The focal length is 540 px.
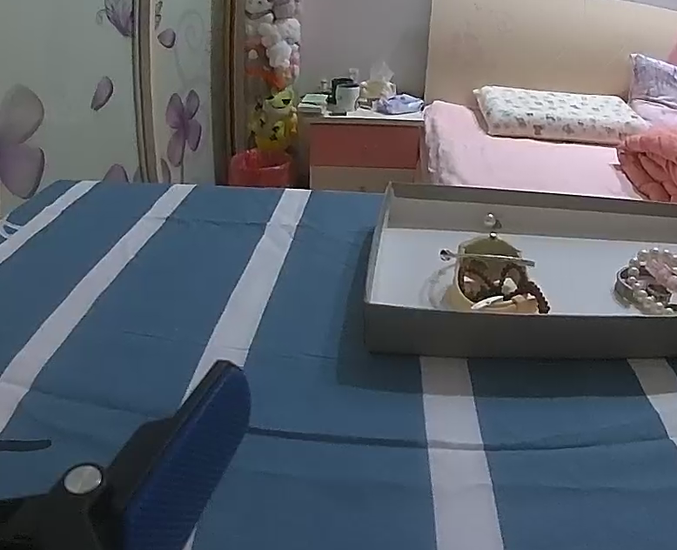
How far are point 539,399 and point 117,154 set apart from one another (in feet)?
4.72

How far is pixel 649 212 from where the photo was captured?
450 mm

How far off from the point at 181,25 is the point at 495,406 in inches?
71.10

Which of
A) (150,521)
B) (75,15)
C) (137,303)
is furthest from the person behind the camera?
(75,15)

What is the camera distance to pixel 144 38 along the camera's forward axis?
142.6cm

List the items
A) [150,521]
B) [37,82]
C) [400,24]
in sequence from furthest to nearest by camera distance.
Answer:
[400,24] > [37,82] > [150,521]

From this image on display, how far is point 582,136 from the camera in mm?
1772

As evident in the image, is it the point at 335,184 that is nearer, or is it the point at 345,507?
the point at 345,507

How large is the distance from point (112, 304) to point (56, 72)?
0.98 meters

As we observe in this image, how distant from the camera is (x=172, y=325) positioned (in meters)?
0.35

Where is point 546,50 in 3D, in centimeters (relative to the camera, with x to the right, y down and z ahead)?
(87.2, -97.5, 203.5)

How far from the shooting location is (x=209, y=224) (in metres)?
0.49

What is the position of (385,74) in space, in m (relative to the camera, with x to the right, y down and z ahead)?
(0.174, -0.821, 2.090)

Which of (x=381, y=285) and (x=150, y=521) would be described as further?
(x=381, y=285)

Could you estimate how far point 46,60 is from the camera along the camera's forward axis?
3.338ft

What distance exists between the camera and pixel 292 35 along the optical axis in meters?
2.04

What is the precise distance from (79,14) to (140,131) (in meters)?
0.49

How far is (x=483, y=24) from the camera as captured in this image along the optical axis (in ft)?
6.66

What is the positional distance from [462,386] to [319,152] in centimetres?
189.2

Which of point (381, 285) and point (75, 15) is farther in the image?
point (75, 15)

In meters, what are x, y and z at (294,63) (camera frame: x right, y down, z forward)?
(-0.212, -0.867, 2.111)

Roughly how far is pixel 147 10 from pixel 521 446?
157.2 centimetres

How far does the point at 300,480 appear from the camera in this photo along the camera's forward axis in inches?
9.39
